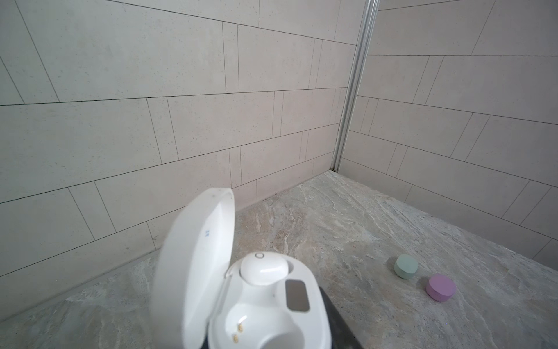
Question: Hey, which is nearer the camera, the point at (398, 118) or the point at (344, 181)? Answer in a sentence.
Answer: I'd say the point at (398, 118).

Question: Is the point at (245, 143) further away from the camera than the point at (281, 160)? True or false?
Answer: false

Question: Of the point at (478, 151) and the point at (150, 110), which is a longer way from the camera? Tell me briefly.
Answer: The point at (478, 151), by depth.

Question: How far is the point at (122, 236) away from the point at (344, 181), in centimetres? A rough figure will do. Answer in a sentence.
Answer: I get 77 cm.

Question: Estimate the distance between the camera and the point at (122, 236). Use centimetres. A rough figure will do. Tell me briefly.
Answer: 45 cm, roughly.

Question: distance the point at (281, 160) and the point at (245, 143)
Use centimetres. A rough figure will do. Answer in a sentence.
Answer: It's about 17 cm.

